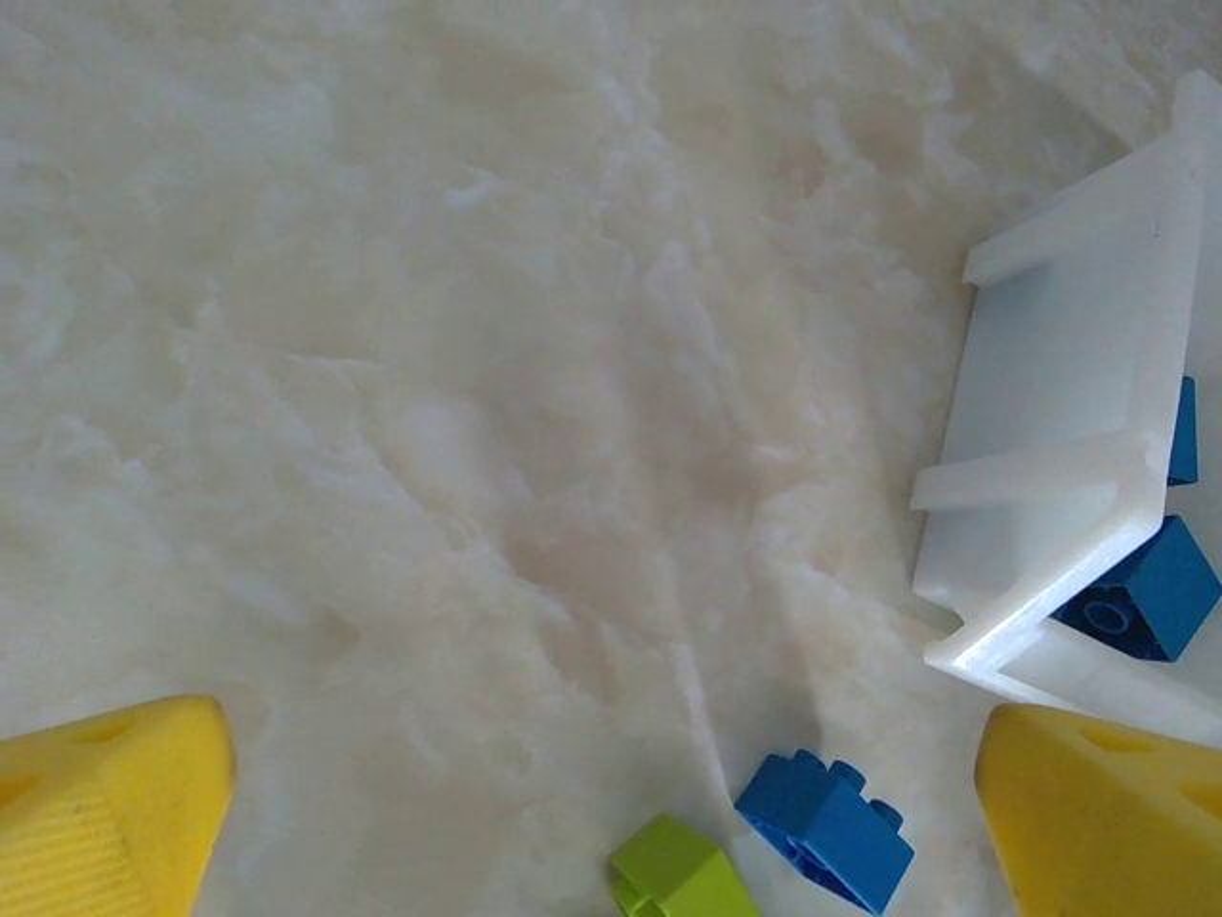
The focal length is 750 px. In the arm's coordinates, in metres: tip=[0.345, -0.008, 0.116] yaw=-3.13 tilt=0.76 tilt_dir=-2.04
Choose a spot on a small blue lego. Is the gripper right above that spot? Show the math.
Small blue lego: at (1186, 467)
Where the gripper would land: (435, 679)
Offset right in the picture ≈ 0.241 m
Offset up in the picture ≈ 0.066 m
Picture right, in the arm's axes = (cos(yaw), sin(yaw)) = (cos(-3.13), sin(-3.13)) = (-1.000, -0.012)
Picture up, in the arm's axes = (-sin(yaw), cos(yaw)) = (0.012, -1.000)
Move = offset right · picture right + offset up · picture up = 0.241 · (-1.000, -0.012) + 0.066 · (0.012, -1.000) = (-0.240, -0.069) m
Target = tip + move = (0.345, -0.008) + (-0.240, -0.069) = (0.105, -0.077) m
Distance to move = √((-0.240)² + (-0.069)²) = 0.250 m
Lined up (within 0.02 m)? 0.250 ≥ 0.02, so no
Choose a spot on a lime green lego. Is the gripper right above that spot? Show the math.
Lime green lego: at (669, 874)
Where the gripper would land: (435, 679)
Offset right in the picture ≈ 0.051 m
Offset up in the picture ≈ -0.044 m
Picture right, in the arm's axes = (cos(yaw), sin(yaw)) = (cos(-3.13), sin(-3.13)) = (-1.000, -0.012)
Picture up, in the arm's axes = (-sin(yaw), cos(yaw)) = (0.012, -1.000)
Move = offset right · picture right + offset up · picture up = 0.051 · (-1.000, -0.012) + (-0.044) · (0.012, -1.000) = (-0.052, 0.043) m
Target = tip + move = (0.345, -0.008) + (-0.052, 0.043) = (0.293, 0.035) m
Distance to move = √((-0.052)² + 0.043²) = 0.067 m
Lined up (within 0.02 m)? 0.067 ≥ 0.02, so no
